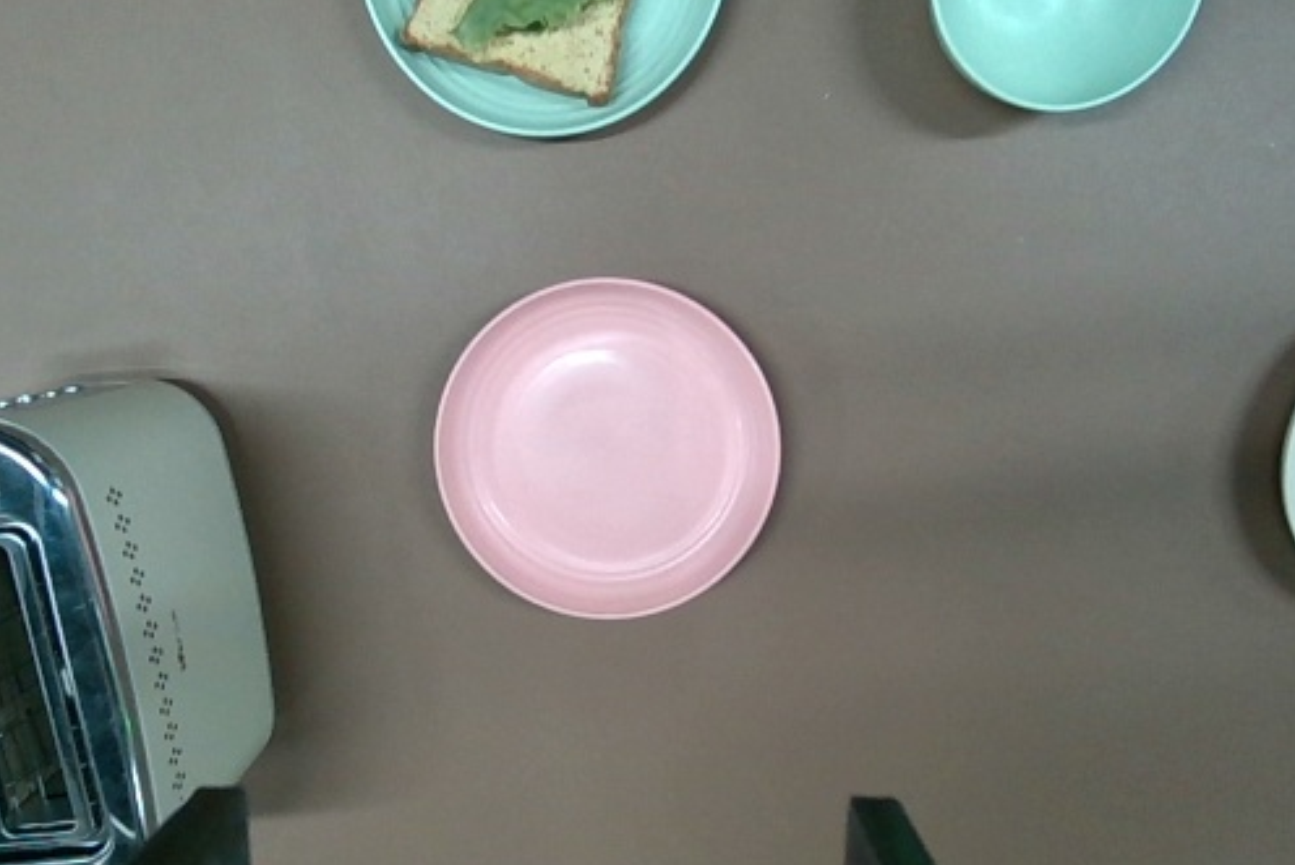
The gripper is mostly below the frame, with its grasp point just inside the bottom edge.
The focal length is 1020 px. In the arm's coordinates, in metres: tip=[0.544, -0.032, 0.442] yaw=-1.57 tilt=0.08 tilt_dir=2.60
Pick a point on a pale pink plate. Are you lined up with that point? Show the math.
Pale pink plate: at (607, 450)
Where the gripper would land: (627, 457)
Error right in the picture: about -0.013 m
Error up in the picture: about 0.005 m
Picture right, in the arm's axes = (cos(yaw), sin(yaw)) = (cos(-1.57), sin(-1.57)) = (0.001, -1.000)
Picture up, in the arm's axes = (-sin(yaw), cos(yaw)) = (1.000, 0.001)
Move = error right * picture right + error up * picture up = -0.013 * (0.001, -1.000) + 0.005 * (1.000, 0.001) = (0.005, 0.013) m
Target = tip + move = (0.544, -0.032) + (0.005, 0.013) = (0.549, -0.019) m
Distance to move = sqrt(0.005^2 + 0.013^2) = 0.014 m
Lined up (within 0.02 m)? 0.014 < 0.02, so yes
